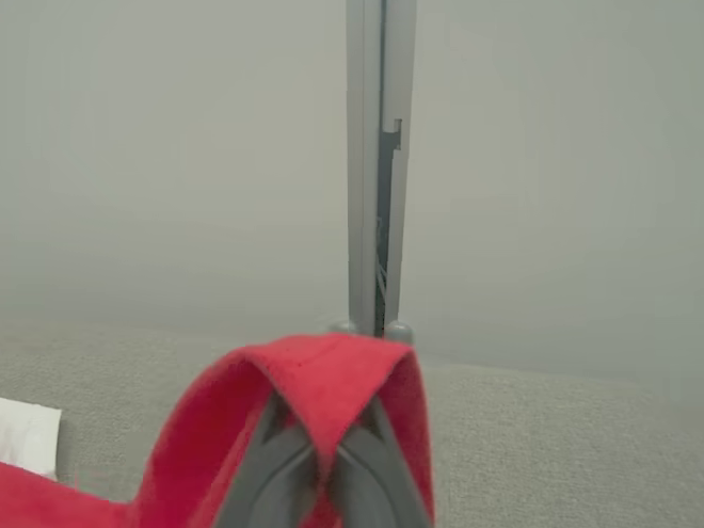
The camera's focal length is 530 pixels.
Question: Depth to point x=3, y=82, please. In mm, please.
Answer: 670

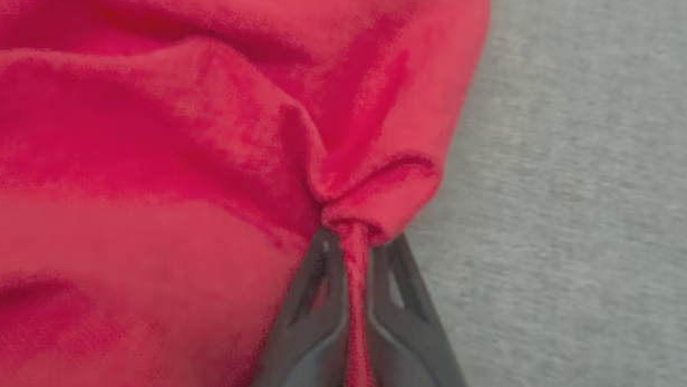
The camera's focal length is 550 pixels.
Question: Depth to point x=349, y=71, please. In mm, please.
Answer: 122

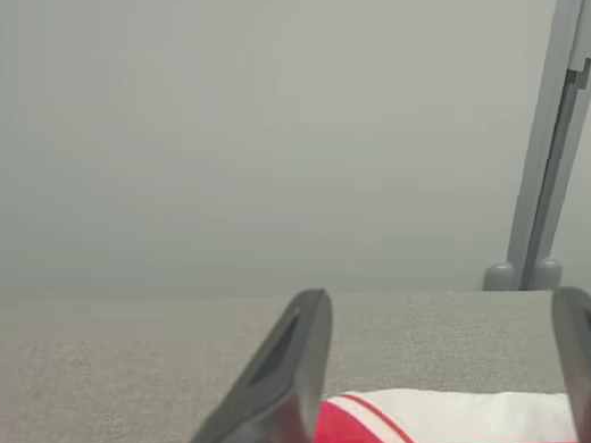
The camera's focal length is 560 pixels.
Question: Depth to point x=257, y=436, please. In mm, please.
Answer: 74

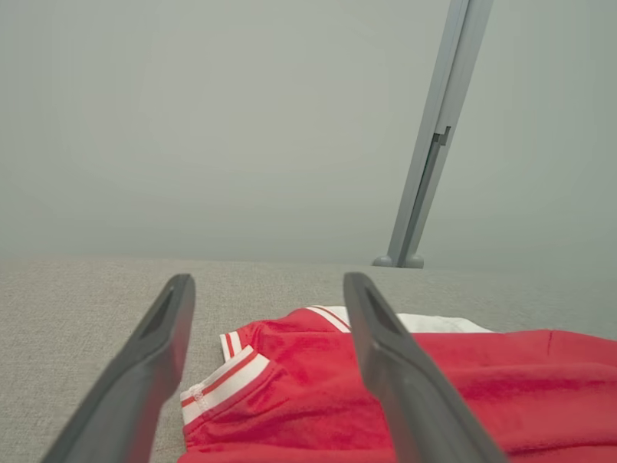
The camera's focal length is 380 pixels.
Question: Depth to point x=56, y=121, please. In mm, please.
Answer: 600

